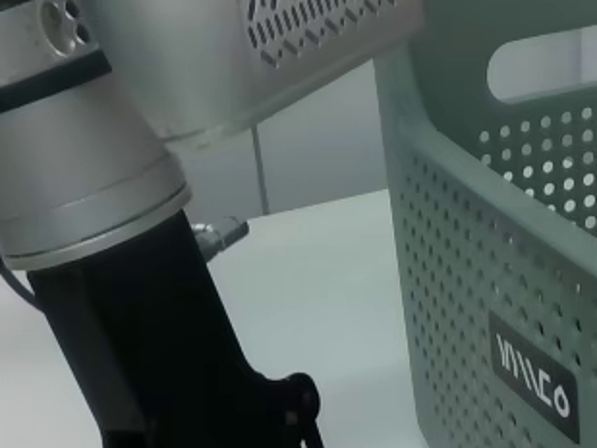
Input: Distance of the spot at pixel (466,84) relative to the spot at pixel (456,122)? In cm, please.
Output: About 1.6 cm.
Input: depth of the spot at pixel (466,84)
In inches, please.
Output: Depth: 18.7 in.
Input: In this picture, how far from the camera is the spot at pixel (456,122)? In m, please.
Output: It's 0.480 m away.
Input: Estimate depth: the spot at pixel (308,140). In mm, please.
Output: Depth: 835 mm.
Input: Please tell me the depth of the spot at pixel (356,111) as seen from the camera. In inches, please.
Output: Somewhere near 32.8 in.
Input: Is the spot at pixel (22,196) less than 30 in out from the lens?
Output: Yes
